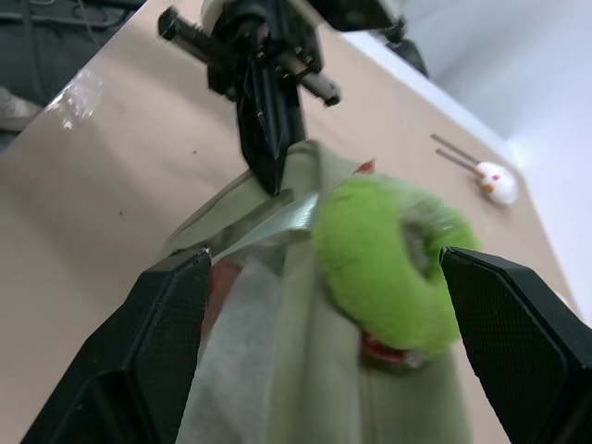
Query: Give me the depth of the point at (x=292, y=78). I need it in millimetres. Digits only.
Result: 203
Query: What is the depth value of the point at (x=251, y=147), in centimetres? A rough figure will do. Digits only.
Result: 19
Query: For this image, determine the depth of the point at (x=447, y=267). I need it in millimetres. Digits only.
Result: 105
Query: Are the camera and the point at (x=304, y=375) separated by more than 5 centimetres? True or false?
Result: true
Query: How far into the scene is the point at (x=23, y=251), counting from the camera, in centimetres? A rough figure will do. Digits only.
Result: 20
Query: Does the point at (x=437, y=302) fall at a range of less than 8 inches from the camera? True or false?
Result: true
